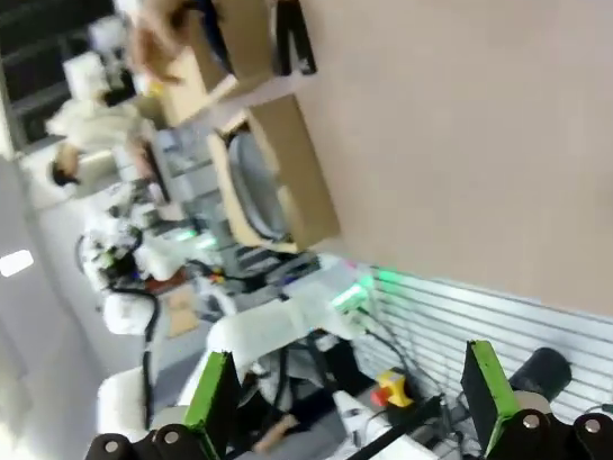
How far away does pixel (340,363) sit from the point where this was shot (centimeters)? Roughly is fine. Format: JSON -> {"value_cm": 233}
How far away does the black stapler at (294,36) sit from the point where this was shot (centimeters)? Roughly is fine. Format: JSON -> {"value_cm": 52}
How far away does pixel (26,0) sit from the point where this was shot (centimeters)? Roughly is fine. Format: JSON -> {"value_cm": 388}
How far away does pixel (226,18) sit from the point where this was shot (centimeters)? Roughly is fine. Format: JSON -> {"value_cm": 57}
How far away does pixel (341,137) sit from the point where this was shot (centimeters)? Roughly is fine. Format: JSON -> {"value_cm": 57}
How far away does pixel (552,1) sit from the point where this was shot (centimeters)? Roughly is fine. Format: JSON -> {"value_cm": 23}
